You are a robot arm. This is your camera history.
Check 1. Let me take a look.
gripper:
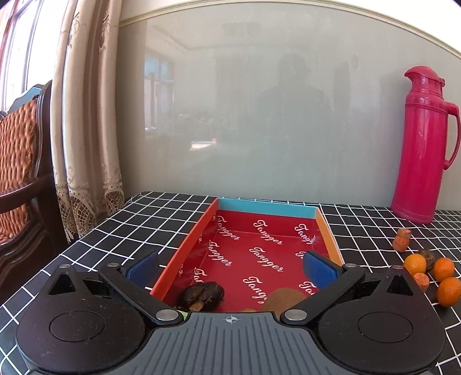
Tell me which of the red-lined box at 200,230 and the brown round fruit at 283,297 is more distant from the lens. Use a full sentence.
Comparing the brown round fruit at 283,297 and the red-lined box at 200,230, the more distant object is the red-lined box.
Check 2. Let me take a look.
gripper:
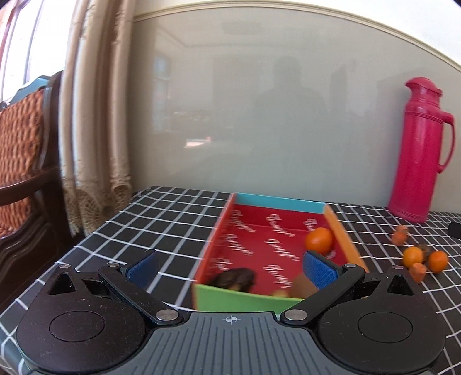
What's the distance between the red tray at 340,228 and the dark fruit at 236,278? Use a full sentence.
The red tray at 340,228 and the dark fruit at 236,278 sit about 165mm from each other.
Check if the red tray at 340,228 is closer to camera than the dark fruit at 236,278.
no
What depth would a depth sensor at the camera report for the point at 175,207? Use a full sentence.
The camera sees the point at 175,207 at a depth of 446mm.
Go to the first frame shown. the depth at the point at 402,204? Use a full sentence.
The z-distance from the camera to the point at 402,204 is 409mm.
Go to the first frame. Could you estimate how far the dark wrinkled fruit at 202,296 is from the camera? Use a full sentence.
The dark wrinkled fruit at 202,296 appears at a camera distance of 179mm.
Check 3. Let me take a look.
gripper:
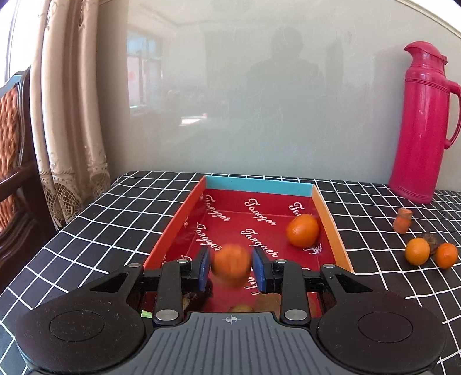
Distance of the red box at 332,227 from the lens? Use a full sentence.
From the lens, the red box at 332,227 is about 210mm away.
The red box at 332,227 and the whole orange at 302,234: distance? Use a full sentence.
The Euclidean distance from the red box at 332,227 to the whole orange at 302,234 measures 42mm.
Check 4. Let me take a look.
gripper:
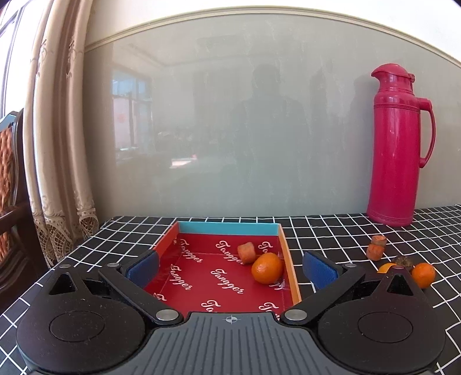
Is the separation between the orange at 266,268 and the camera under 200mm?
no
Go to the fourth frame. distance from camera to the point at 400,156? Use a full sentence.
The picture puts the point at 400,156 at a depth of 375mm.
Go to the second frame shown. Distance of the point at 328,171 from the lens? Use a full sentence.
In camera coordinates, the point at 328,171 has a depth of 544mm.
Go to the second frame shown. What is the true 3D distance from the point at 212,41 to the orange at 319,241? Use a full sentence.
Taking depth into account, the point at 212,41 and the orange at 319,241 are 545mm apart.
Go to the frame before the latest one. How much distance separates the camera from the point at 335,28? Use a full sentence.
In camera coordinates, the point at 335,28 has a depth of 365mm.
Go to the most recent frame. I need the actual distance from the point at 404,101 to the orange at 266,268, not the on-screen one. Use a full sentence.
A string stretched from the point at 404,101 to the orange at 266,268 would measure 452mm.
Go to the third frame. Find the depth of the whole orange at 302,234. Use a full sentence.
The distance from the camera to the whole orange at 302,234 is 243mm.
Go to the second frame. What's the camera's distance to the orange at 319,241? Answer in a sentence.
The distance from the camera to the orange at 319,241 comes out to 287mm.
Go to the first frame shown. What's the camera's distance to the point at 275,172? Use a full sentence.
Relative to the camera, the point at 275,172 sits at a depth of 539mm.
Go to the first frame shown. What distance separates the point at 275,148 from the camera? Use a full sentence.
The picture puts the point at 275,148 at a depth of 525mm.
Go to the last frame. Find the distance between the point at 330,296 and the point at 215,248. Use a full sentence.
From the point at 330,296 to the point at 215,248 it is 293mm.
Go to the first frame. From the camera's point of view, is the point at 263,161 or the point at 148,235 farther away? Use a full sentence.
Between the point at 148,235 and the point at 263,161, the one lying at greater depth is the point at 263,161.
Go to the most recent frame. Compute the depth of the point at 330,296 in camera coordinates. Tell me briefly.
The point at 330,296 lies at roughly 66mm from the camera.
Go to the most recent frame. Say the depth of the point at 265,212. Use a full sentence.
As far as I can tell, the point at 265,212 is 548mm from the camera.
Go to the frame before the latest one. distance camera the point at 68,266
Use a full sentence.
Looking through the camera, the point at 68,266 is about 210mm away.
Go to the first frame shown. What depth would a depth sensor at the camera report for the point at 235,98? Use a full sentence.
The distance from the camera to the point at 235,98 is 509mm.
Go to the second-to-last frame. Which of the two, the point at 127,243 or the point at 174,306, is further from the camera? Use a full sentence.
From the camera's viewpoint, the farther of the point at 127,243 and the point at 174,306 is the point at 127,243.
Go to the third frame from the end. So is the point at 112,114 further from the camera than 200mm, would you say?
yes
